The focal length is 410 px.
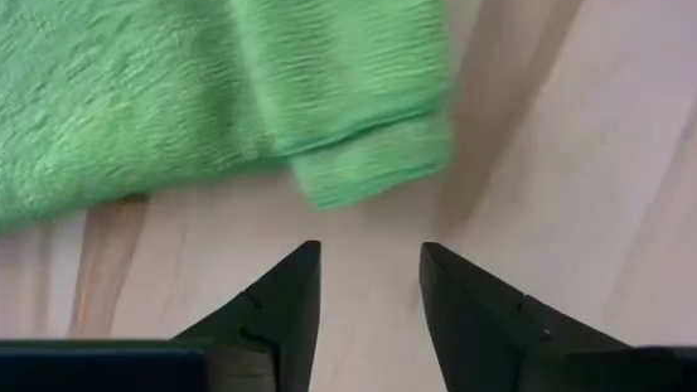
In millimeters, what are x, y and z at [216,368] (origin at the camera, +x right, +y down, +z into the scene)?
(-12, 15, 36)

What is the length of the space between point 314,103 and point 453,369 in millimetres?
69

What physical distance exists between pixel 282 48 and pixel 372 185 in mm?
41

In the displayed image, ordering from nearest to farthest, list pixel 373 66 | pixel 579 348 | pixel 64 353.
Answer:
pixel 64 353, pixel 579 348, pixel 373 66

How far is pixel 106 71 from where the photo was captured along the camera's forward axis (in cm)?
10.8

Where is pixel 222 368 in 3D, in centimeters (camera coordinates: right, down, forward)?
(-1.1, 1.6, 3.7)

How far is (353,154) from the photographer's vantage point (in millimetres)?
104

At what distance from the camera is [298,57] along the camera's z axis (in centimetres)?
10.1

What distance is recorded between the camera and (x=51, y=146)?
11.0 centimetres

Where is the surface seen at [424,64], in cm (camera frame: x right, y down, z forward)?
(1.8, -3.1, 9.8)

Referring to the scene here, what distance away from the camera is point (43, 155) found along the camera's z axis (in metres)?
0.110

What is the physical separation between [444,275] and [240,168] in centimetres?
6.6

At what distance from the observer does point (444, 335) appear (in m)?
0.089

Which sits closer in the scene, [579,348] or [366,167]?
[579,348]

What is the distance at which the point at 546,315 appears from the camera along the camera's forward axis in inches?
2.68

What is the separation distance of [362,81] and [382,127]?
1.3cm

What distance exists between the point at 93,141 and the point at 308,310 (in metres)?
0.078

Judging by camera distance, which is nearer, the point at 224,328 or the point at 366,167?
the point at 224,328

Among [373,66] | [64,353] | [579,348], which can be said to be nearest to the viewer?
[64,353]

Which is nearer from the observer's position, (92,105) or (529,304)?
(529,304)

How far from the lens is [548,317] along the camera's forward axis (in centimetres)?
6.8

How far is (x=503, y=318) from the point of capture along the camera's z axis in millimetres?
67
